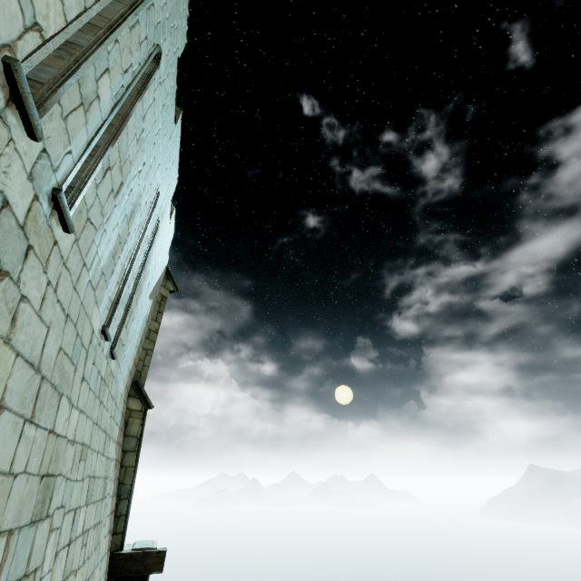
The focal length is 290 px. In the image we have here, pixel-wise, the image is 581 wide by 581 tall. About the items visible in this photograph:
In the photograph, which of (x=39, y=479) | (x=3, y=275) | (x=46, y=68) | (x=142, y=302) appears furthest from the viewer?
(x=142, y=302)

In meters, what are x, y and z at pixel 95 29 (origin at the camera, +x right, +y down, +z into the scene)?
(-1.82, -2.44, 2.71)

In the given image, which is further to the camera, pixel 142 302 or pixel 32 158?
pixel 142 302

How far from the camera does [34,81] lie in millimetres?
2096

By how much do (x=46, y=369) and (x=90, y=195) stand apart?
1.85 m

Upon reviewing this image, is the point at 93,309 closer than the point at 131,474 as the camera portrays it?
Yes

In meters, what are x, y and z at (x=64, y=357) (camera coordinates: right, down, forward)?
(-2.33, 0.69, 2.99)

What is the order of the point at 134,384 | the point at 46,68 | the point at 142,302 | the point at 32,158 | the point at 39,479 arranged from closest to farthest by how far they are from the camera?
the point at 32,158 < the point at 46,68 < the point at 39,479 < the point at 142,302 < the point at 134,384

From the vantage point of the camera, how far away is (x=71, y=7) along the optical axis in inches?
85.8

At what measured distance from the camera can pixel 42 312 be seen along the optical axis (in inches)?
94.2

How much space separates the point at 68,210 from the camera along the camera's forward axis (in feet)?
8.57

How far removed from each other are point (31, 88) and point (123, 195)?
2312mm

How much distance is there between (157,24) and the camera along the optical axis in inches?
165

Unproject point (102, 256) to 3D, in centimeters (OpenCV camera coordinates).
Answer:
(-256, -46, 396)

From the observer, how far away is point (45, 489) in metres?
2.75

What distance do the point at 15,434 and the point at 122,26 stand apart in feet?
12.9

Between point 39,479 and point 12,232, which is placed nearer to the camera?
point 12,232

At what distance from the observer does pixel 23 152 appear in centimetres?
193

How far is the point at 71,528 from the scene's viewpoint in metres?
3.68

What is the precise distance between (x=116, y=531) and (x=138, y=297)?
6007mm

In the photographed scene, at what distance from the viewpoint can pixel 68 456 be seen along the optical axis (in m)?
3.34

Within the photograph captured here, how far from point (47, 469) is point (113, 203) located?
3.13m

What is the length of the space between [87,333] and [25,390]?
1.74 m
